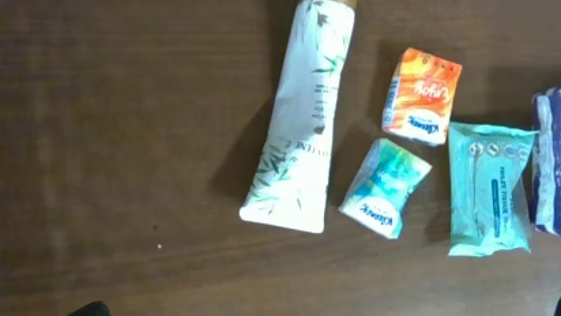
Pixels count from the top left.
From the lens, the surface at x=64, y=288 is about 14.4 inches away.
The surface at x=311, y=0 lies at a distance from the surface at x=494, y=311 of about 12.9 inches.
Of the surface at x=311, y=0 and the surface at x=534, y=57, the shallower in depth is the surface at x=311, y=0.
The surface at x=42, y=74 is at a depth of 14.8 inches.
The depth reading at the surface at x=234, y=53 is 15.4 inches.
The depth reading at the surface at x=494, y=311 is 15.5 inches.
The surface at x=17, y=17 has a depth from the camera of 14.8 inches.
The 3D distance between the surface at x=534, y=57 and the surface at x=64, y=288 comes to 18.5 inches.
